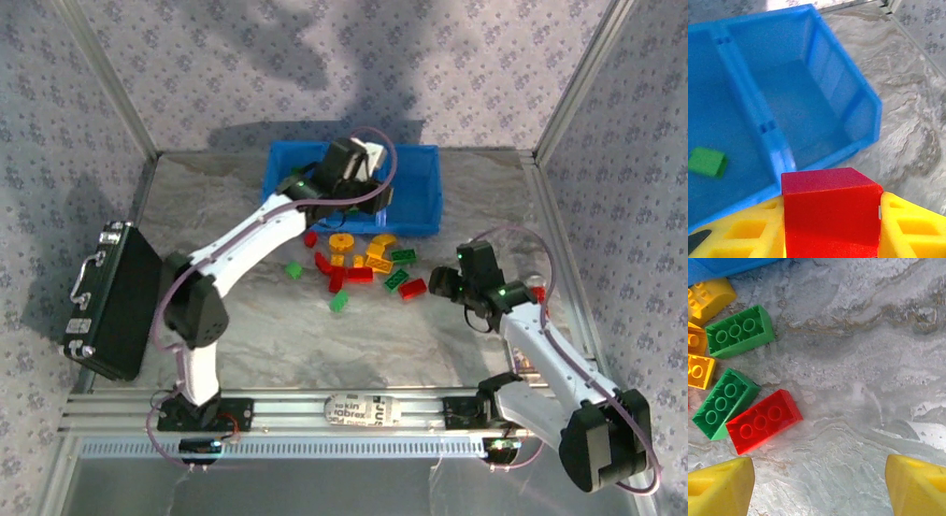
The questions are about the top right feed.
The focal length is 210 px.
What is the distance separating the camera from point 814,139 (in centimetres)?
36.2

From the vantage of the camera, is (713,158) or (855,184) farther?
(713,158)

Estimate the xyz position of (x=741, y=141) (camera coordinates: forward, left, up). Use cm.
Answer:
(33.8, 11.8, -2.0)

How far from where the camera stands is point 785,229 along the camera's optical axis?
7.8 centimetres

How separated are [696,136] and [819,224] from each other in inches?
12.22

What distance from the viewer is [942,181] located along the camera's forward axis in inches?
14.79

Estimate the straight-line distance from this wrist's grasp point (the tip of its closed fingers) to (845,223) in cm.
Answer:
1.2

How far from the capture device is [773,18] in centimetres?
31.5

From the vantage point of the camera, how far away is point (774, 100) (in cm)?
37.9

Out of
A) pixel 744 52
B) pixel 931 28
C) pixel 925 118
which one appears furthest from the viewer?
pixel 931 28

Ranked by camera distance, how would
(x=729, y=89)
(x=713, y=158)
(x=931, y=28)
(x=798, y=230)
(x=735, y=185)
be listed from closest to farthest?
(x=798, y=230)
(x=713, y=158)
(x=735, y=185)
(x=729, y=89)
(x=931, y=28)

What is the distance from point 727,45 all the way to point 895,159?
32.3cm

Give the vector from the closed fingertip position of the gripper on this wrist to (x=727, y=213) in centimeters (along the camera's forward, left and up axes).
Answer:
(15.5, 11.0, -6.3)

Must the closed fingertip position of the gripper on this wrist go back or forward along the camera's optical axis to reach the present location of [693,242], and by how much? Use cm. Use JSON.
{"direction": "back", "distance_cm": 3.3}

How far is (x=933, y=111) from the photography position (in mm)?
441

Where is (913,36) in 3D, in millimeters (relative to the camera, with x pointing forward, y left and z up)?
(610, -287, 275)

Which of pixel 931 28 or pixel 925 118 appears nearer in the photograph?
pixel 925 118

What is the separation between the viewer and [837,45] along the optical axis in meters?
0.312

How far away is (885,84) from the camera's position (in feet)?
1.467

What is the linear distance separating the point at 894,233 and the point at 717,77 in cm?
37.1

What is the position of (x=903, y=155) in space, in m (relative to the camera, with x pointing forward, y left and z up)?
(0.385, -0.161, -0.049)

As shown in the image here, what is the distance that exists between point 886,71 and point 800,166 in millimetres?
290

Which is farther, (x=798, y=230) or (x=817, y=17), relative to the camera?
(x=817, y=17)

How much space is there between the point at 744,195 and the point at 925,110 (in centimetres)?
38.6

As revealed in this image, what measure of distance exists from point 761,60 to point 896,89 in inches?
11.01

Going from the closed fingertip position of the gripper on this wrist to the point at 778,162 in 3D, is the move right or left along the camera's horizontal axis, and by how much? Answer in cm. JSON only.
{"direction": "left", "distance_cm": 4.9}

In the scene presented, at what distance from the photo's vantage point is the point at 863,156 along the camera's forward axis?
1.209 ft
